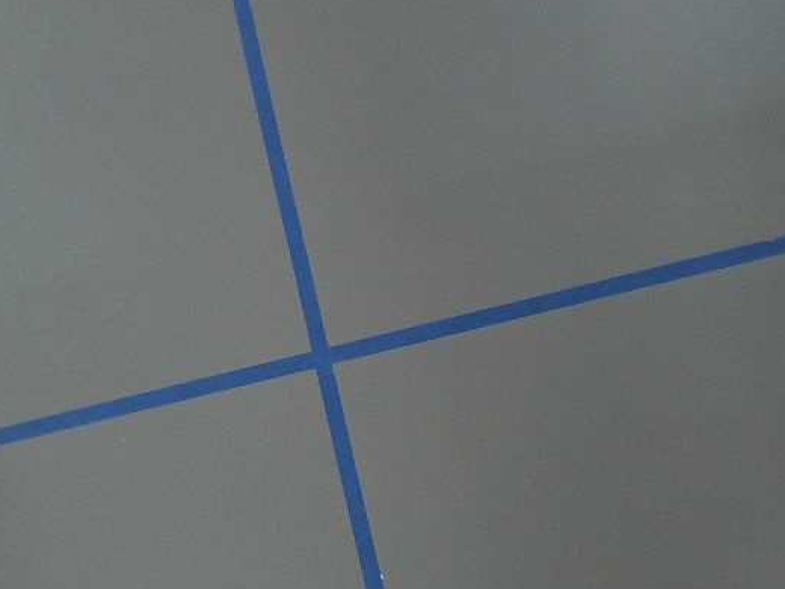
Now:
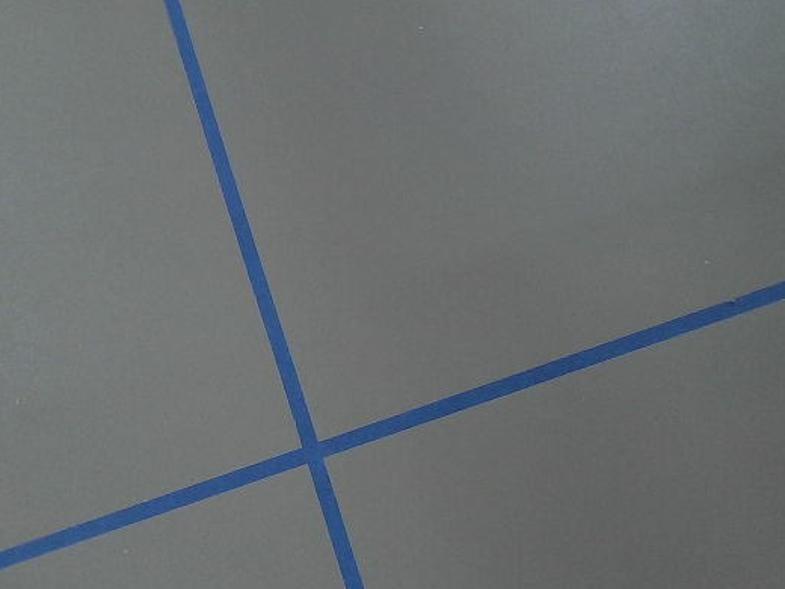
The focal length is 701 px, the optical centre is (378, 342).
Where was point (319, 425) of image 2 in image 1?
[331, 330]
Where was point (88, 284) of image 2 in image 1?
[100, 161]
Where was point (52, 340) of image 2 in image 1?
[59, 217]
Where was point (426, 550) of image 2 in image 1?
[429, 465]
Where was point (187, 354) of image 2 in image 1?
[200, 244]
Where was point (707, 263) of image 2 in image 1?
[749, 199]
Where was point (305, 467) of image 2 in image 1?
[313, 371]
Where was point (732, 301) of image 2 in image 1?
[771, 241]
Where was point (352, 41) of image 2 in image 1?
out of view
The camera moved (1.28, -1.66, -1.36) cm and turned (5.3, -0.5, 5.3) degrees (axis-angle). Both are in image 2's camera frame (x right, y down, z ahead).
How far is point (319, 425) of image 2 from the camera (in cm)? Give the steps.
Match in image 1: (331, 330)
Lens distortion: small
Corrected for the turn = (331, 330) rotated by (-5.3, 0.5, -5.3) degrees = (339, 399)
Disparity in y = 399 − 425 = -26 px
Pixels from centre = 399 − 342 = 57 px
Depth = (focal length × move down − pixels from centre × move ahead) ÷ disparity = (701 × (-1.66) − 57 × (-1.36)) ÷ (-26) = (-1163.66 − (-77.52)) ÷ (-26) = -1086.14 ÷ (-26) = 41.8 cm
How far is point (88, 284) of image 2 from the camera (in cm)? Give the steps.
Match in image 1: (100, 161)
Lens distortion: small
Corrected for the turn = (100, 161) rotated by (-5.3, 0.5, -5.3) degrees = (100, 255)
Disparity in y = 255 − 284 = -29 px
Pixels from centre = 255 − 342 = -87 px
Depth = (focal length × move down − pixels from centre × move ahead) ÷ disparity = (701 × (-1.66) − (-87) × (-1.36)) ÷ (-29) = (-1163.66 − 118.32) ÷ (-29) = -1281.98 ÷ (-29) = 44.2 cm
